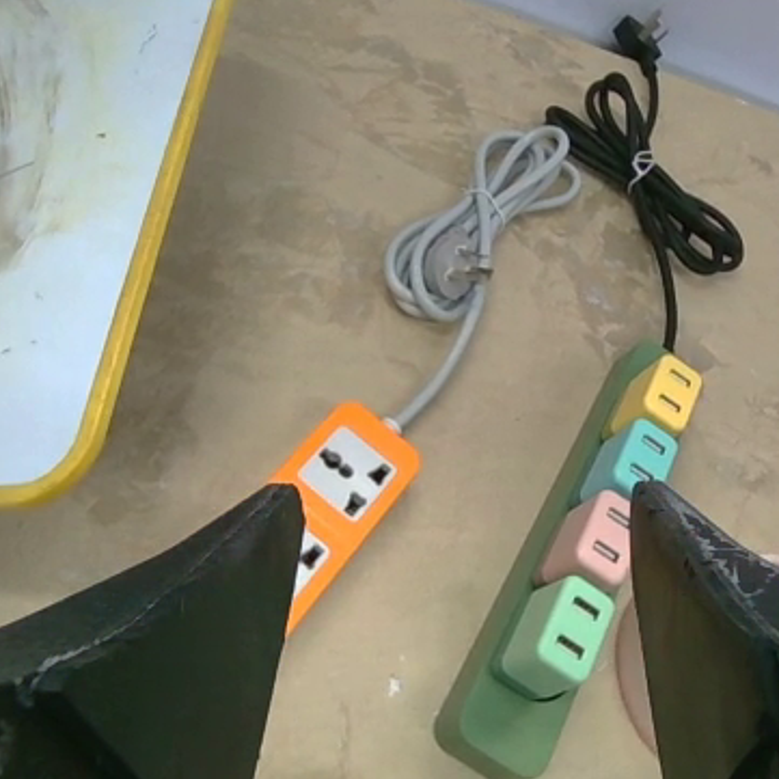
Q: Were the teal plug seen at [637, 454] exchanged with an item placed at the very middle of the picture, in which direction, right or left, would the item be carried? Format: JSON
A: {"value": "right"}
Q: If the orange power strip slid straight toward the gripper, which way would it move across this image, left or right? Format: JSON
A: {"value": "right"}
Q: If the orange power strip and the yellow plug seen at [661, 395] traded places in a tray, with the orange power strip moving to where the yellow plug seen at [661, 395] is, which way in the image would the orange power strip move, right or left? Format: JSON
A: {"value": "right"}
